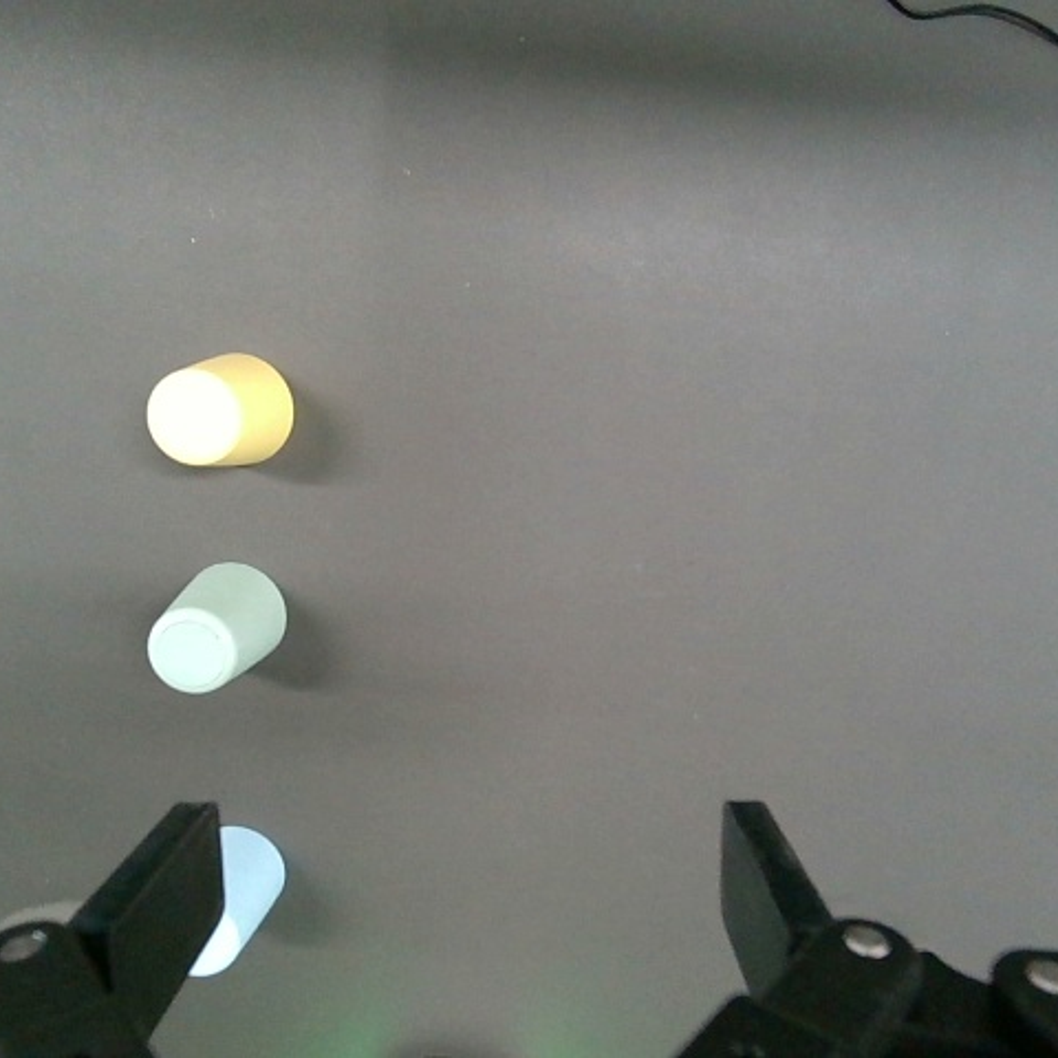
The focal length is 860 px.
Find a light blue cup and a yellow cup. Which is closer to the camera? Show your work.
Light blue cup: at (243, 893), depth ≈ 60.0 cm
Yellow cup: at (221, 411), depth ≈ 48.3 cm
Depths: 48.3 < 60.0
Closer: yellow cup
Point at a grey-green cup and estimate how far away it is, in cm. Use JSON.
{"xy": [214, 629], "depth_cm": 51.9}
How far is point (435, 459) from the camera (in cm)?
58.9
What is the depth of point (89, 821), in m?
0.645
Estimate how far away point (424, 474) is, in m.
0.591
